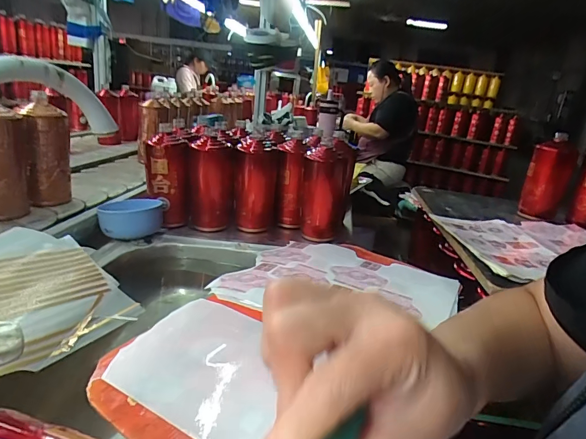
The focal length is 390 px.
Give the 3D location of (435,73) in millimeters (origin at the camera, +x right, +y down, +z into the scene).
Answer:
(846, -868, 2311)

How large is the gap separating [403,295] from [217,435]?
33.9 centimetres

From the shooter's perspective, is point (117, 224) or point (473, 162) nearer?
point (117, 224)

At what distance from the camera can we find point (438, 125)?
2.34 m

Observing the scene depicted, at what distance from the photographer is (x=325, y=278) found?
59.1 cm

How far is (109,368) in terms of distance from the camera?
1.231 feet

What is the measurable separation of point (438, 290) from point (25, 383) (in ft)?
1.74

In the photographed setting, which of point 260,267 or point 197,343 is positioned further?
point 260,267

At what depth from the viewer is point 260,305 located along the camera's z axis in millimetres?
507

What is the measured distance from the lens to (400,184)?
7.772ft

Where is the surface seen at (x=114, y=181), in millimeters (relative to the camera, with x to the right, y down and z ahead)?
(-405, -87, 891)

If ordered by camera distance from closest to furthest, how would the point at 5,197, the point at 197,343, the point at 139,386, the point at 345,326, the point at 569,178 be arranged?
the point at 345,326 → the point at 139,386 → the point at 197,343 → the point at 5,197 → the point at 569,178

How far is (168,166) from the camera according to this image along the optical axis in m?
0.70

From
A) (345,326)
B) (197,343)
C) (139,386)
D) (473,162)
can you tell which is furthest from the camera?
(473,162)

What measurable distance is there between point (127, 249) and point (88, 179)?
0.30 metres

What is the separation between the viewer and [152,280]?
0.66 metres

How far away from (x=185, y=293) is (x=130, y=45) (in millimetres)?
2322

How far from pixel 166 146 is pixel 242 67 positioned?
2301 mm

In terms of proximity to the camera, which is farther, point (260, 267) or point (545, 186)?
point (545, 186)

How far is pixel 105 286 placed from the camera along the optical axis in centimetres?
57.0

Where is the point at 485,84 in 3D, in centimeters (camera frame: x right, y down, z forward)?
(123.9, -86.9, 249.0)

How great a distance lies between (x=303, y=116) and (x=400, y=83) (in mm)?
579

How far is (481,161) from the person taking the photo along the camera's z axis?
7.767 ft
